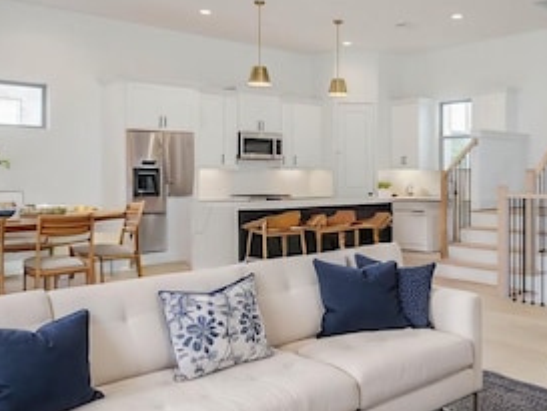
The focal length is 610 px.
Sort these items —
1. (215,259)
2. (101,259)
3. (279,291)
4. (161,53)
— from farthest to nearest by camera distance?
(161,53)
(215,259)
(101,259)
(279,291)

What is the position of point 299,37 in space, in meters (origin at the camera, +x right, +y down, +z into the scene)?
(0.39, -2.38, 8.47)

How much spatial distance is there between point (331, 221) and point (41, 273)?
3.34m

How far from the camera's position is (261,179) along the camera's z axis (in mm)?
9167

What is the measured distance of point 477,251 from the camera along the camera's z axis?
22.2 ft

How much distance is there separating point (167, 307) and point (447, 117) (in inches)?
284

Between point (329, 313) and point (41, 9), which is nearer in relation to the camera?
point (329, 313)

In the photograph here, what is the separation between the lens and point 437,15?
700 cm

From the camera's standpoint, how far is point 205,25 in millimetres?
8008

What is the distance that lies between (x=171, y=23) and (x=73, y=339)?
6.16 m

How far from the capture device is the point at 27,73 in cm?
744

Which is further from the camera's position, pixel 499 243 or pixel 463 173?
pixel 463 173

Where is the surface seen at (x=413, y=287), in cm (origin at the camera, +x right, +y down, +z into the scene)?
(79, 45, 335)

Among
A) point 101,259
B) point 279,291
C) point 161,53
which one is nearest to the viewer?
point 279,291

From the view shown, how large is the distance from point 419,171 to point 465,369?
6340 millimetres

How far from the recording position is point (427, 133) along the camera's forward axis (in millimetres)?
9137

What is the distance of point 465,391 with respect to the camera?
3.11 meters

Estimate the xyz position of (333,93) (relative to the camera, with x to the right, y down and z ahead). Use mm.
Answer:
(783, -1424, 7583)

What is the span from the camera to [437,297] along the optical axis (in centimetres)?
333

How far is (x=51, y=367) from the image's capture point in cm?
247

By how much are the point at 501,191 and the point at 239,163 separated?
415 centimetres

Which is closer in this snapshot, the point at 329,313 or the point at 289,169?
the point at 329,313

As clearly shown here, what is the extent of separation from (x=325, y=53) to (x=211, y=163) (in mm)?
2696
